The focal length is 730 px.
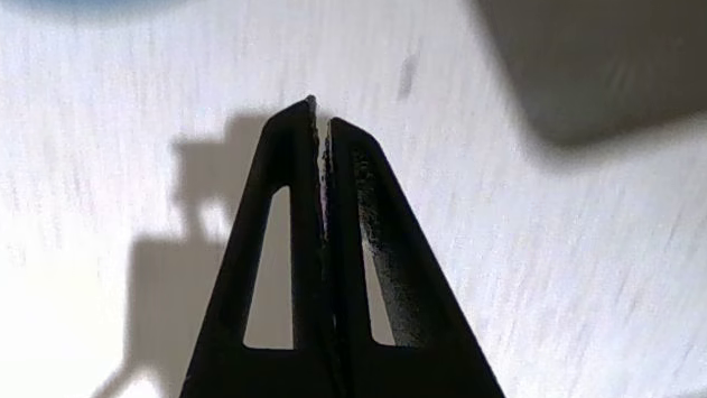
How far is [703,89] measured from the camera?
61.0 centimetres

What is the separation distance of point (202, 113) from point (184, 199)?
4.1 cm

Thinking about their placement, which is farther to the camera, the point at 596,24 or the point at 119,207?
the point at 596,24

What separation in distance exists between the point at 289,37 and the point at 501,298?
150 mm

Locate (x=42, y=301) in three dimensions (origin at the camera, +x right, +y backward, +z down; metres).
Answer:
(-0.135, -0.305, 0.045)

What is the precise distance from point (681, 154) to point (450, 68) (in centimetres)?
10.3

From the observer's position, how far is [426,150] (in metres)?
0.331

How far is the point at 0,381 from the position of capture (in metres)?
0.296

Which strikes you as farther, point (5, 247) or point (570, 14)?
point (570, 14)

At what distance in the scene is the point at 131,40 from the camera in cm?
33.7

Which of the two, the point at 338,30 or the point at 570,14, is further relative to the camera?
the point at 570,14

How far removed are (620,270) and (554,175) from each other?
47 mm

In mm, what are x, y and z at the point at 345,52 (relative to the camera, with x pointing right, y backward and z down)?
(-4, -342, -68)

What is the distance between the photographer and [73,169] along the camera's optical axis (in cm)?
31.9

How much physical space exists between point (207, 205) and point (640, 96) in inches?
16.28

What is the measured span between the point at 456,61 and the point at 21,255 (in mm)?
215

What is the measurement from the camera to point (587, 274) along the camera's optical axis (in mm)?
320

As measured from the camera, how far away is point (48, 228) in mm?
312

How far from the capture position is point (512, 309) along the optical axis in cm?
31.5

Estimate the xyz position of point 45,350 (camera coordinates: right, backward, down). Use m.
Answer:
(-0.131, -0.300, 0.065)

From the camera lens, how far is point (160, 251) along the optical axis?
12.28 inches
